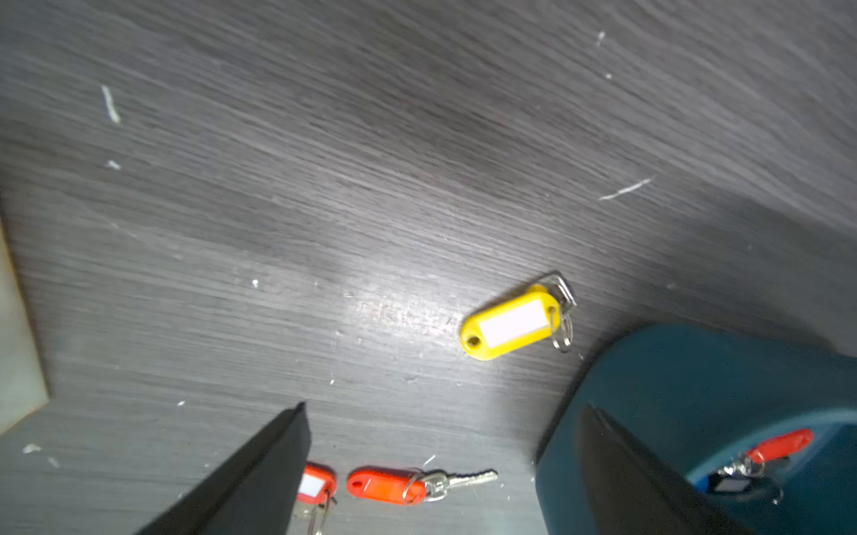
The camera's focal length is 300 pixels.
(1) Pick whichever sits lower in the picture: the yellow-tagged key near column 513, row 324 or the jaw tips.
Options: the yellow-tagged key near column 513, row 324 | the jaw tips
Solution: the jaw tips
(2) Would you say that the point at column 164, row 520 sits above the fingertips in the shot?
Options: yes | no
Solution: no
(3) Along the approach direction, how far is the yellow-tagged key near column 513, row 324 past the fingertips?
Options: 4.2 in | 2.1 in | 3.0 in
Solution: 2.1 in
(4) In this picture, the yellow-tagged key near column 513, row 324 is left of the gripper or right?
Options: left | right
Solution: right
